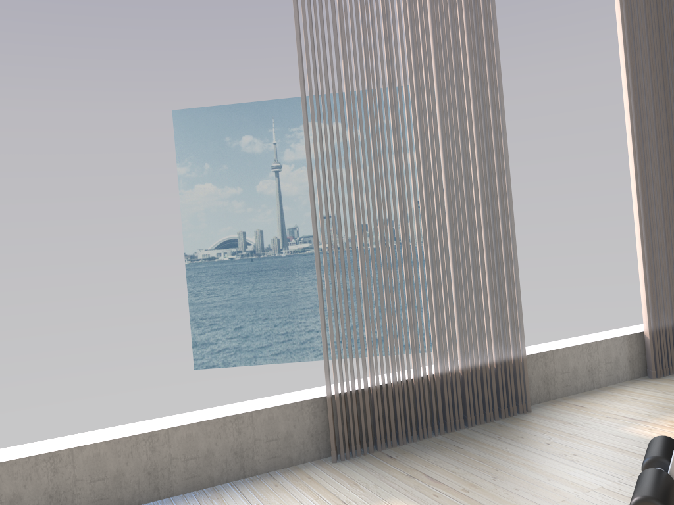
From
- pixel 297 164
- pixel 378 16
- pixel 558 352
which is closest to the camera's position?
pixel 378 16

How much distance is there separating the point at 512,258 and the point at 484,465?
1.06 metres

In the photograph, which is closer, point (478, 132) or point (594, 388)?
point (478, 132)

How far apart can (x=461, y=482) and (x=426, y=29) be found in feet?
6.50

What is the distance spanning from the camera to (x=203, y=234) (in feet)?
108

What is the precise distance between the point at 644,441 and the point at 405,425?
0.99m

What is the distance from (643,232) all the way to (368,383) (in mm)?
1892

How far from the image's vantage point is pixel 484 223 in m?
2.84

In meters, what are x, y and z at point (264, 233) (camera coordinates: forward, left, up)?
(32.58, 4.02, 1.05)

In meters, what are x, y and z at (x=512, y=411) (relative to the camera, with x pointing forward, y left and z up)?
(2.85, -0.86, -0.78)

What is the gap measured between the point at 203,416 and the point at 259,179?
3084 centimetres

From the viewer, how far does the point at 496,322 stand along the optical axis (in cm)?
287

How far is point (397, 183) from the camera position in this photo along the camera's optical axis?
2.63m

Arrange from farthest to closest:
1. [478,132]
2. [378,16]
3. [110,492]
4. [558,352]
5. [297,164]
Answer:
[297,164], [558,352], [478,132], [378,16], [110,492]

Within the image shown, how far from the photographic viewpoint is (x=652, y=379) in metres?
3.32

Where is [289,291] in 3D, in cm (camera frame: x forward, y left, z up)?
(3247, 265, -218)

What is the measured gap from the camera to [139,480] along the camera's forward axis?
217 cm

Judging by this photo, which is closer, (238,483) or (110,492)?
(110,492)

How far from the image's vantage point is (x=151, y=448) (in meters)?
2.19

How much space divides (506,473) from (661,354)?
1751 millimetres

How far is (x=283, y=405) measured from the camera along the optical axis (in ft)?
7.97

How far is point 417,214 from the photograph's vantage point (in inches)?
105

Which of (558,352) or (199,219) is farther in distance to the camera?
(199,219)
